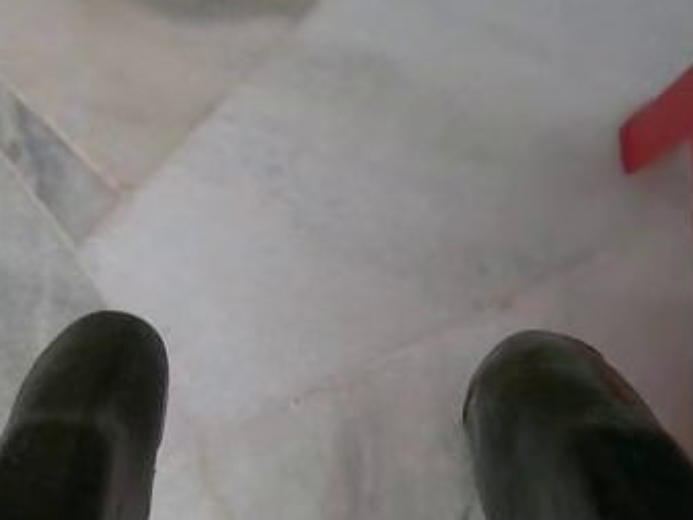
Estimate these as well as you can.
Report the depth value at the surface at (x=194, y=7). 69 centimeters
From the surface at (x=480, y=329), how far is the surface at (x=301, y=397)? 14 centimeters
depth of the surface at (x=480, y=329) 61 centimeters
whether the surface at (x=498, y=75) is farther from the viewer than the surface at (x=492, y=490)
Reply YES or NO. YES
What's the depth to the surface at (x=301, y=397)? 59 centimeters
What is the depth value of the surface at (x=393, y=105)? 67 centimeters
